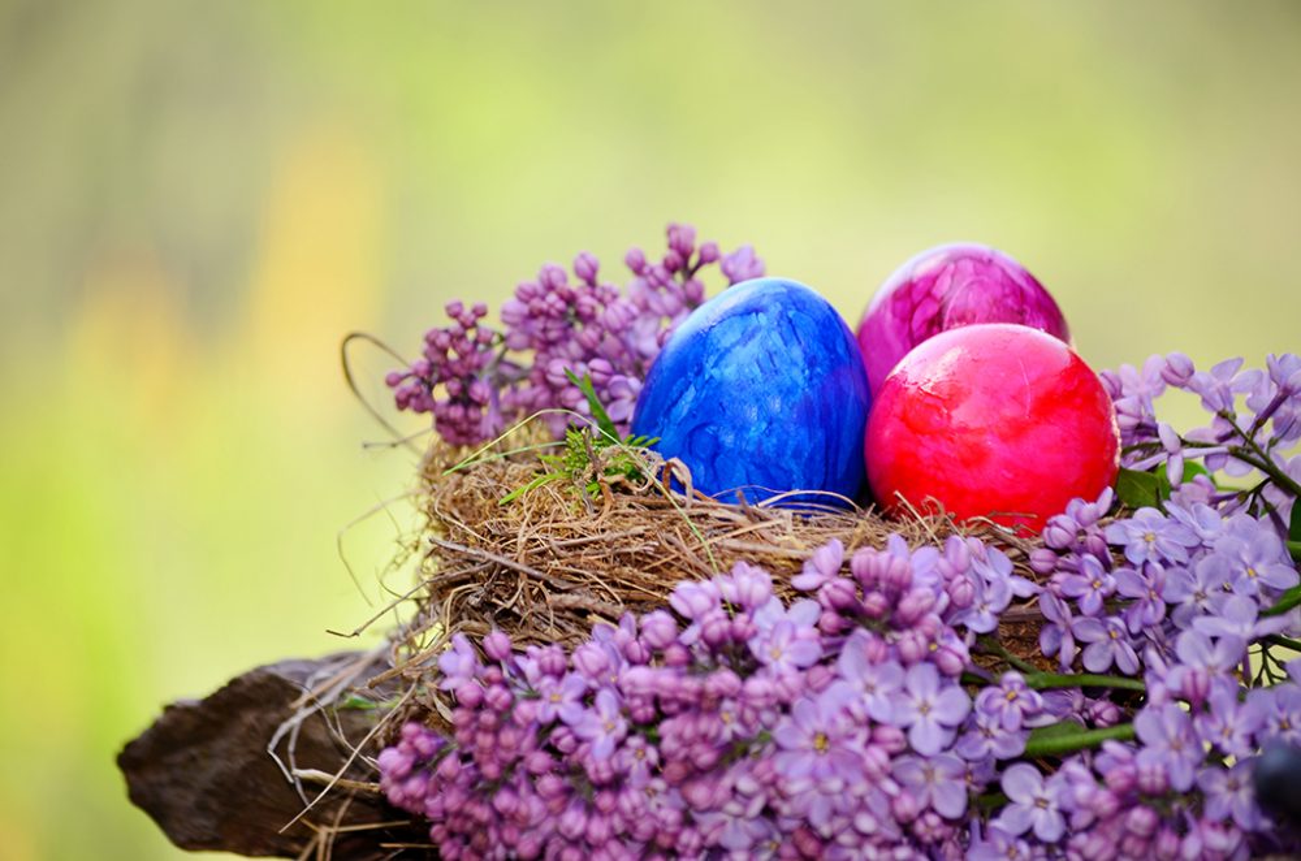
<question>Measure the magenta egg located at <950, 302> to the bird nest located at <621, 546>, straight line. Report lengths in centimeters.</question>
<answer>9.5 cm</answer>
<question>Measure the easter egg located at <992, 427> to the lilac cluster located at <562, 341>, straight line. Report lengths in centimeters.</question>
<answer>10.5 cm</answer>
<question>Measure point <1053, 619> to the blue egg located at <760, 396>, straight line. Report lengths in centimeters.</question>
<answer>7.3 cm</answer>
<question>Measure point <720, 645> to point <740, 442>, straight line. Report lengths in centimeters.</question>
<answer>6.9 cm</answer>
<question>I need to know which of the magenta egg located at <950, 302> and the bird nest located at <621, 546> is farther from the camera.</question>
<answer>the magenta egg</answer>
